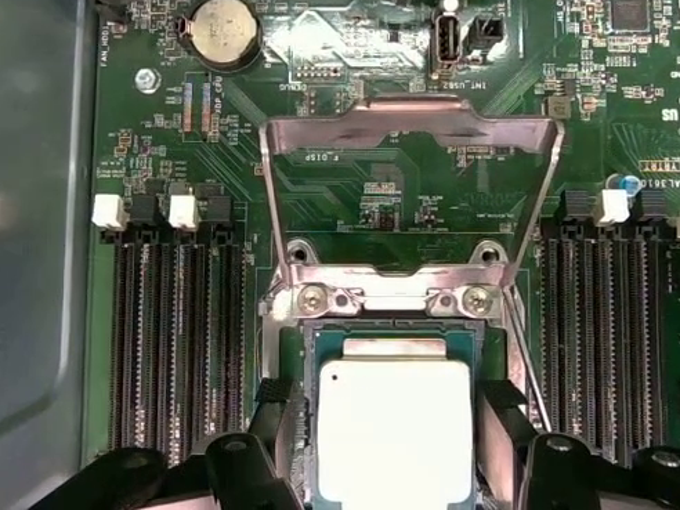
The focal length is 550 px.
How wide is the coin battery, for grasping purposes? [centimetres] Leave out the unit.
2.2

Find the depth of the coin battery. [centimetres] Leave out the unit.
16.1

